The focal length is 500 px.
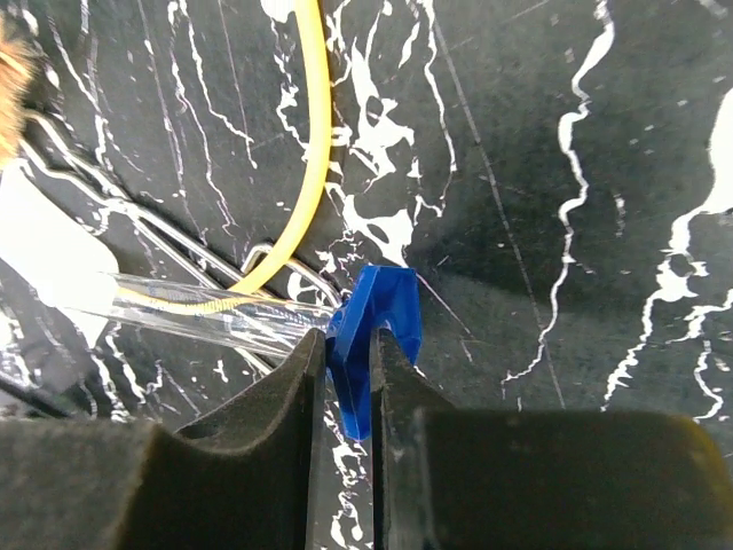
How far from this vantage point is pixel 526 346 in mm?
172

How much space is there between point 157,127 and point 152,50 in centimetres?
3.1

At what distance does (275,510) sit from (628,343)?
13.1cm

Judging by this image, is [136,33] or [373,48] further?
[136,33]

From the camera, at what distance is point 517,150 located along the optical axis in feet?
0.464

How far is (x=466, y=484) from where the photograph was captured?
0.031 metres

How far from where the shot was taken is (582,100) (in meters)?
0.127

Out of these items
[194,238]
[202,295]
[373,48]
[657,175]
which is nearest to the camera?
[657,175]

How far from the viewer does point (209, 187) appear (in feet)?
0.692

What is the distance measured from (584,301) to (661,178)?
1.72 inches

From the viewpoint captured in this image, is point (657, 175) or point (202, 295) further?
point (202, 295)

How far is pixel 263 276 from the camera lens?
8.19 inches

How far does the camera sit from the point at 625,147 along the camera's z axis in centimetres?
12.7

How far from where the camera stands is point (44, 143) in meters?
0.253

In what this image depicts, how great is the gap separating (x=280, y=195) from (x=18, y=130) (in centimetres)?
15.4

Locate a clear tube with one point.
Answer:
[209, 317]

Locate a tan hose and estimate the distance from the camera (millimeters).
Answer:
(314,138), 167 millimeters

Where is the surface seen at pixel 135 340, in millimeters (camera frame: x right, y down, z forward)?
(-144, 41, 311)

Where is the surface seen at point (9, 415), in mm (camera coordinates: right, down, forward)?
(-355, 140, 493)
